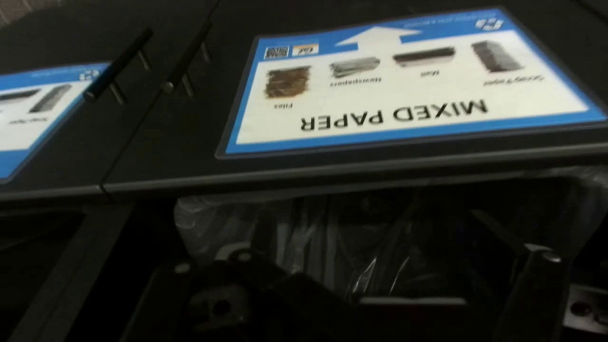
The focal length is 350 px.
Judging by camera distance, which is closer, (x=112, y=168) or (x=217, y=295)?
(x=217, y=295)

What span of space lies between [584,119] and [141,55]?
0.447m

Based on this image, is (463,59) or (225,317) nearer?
(225,317)

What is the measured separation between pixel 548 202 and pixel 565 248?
58mm

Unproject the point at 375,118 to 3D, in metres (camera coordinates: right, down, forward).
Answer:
(0.057, -0.045, 0.284)

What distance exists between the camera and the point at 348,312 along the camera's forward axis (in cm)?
8.3

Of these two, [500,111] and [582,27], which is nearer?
[500,111]

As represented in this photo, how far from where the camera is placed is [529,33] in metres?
0.350

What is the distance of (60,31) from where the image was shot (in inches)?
22.97

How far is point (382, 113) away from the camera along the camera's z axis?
287 mm

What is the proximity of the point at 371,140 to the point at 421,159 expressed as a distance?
4.0 cm

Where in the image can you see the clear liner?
(308, 237)

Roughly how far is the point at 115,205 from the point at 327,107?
0.636 ft

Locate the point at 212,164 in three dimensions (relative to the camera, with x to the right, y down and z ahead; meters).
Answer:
(-0.073, -0.007, 0.272)

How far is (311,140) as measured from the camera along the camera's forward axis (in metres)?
0.275

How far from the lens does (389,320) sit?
0.089 meters

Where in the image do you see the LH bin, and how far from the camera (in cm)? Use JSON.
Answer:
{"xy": [208, 213], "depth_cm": 34.6}

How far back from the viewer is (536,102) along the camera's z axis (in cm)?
27.0

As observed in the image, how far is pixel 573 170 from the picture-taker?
0.268m
